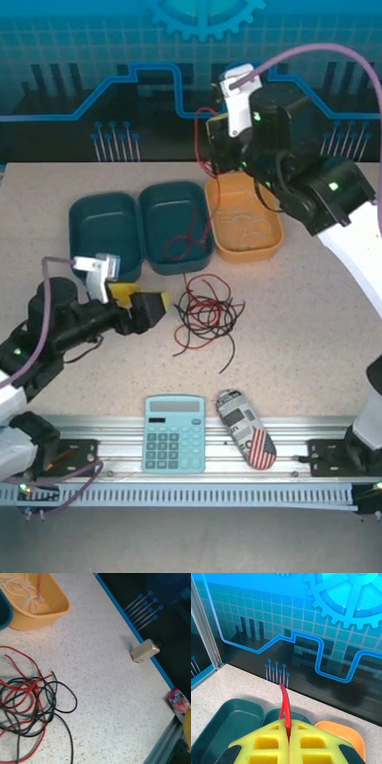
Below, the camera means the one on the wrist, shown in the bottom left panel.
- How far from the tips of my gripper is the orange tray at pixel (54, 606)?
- Approximately 41.4 centimeters.
